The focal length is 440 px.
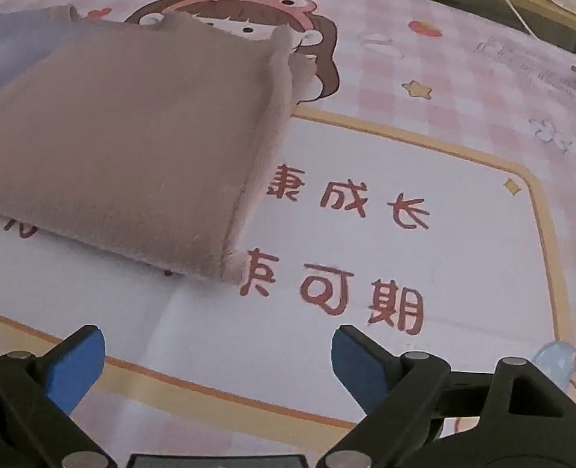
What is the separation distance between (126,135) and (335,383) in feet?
0.58

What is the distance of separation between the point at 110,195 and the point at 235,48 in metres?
0.16

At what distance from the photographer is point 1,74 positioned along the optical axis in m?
0.28

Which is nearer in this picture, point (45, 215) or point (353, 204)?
point (45, 215)

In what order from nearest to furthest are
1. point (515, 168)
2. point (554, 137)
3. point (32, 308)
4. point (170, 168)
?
point (32, 308), point (170, 168), point (515, 168), point (554, 137)

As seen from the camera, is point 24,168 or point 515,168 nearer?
point 24,168

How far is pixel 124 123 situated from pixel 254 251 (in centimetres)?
11.4

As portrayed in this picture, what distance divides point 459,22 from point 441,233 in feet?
1.13

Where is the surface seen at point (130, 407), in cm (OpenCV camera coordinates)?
(-6.1, 7.0, 16.1)

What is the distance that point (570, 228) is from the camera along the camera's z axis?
26.0 centimetres

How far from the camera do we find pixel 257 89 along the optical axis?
278 mm

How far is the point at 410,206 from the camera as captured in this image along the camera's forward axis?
25.0 centimetres

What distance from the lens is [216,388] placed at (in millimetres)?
172

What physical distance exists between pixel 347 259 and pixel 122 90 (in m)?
0.18

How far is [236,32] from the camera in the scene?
0.36 meters

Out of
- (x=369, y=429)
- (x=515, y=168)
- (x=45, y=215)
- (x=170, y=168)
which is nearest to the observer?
(x=369, y=429)

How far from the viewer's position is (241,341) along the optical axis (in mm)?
187

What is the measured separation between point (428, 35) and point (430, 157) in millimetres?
205

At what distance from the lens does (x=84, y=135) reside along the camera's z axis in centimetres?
24.0

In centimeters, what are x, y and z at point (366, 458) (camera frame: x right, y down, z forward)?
(1.3, 3.3, 5.9)

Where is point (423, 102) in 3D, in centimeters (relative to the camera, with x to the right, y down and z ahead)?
(10.7, -9.9, 32.5)

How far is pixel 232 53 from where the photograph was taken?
1.004ft

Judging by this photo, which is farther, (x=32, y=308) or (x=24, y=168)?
(x=24, y=168)
